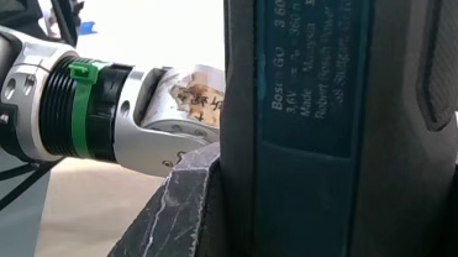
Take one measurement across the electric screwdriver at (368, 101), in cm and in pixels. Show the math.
Actual size ~ 3.2 cm
Edges: (226, 101), (456, 102)
Apparent size = sqrt((456 - 226)**2 + (102 - 101)**2) = 230 px
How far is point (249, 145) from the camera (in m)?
0.070
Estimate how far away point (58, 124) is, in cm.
25.1
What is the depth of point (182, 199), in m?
0.070
